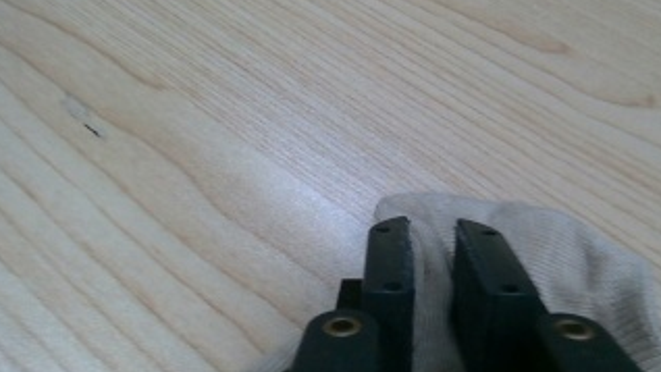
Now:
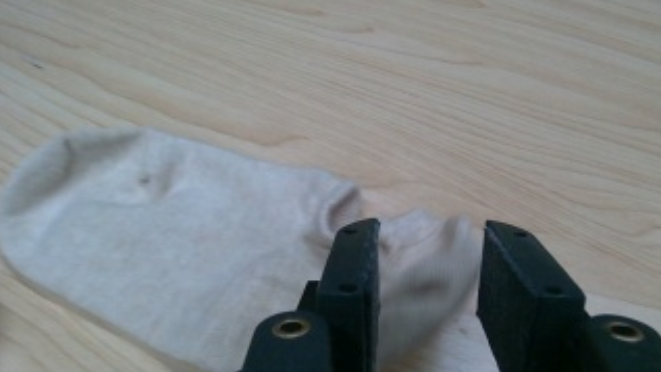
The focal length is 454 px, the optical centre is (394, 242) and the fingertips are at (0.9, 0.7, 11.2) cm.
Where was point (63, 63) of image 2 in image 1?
[135, 125]
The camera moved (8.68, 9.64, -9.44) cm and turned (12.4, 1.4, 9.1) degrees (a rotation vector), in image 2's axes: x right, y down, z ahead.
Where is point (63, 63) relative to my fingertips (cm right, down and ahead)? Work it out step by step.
In image 1: (135, 125)
Lens distortion: small
Corrected for the turn = (135, 125) rotated by (-12.4, -1.4, -9.1) degrees = (119, 267)
Shift in y = 267 - 63 = 204 px
Pixels from centre = 267 - 242 = 25 px
Depth = (focal length × move down - pixels from centre × move ahead) / shift = (454 × 9.64 - 25 × (-9.44)) / 204 = (4376.56 - (-236)) / 204 = 4612.56 / 204 = 22.6 cm
Right of the camera ≈ -16.7 cm
Down from the camera ≈ -9.1 cm
From the fingertips = (right, down, depth) - fingertips = (-16.7, -9.1, 22.6) - (0.9, 0.7, 11.2) = (-17.6, -9.8, 11.4) cm
Would closing now pinch that exact spot? no
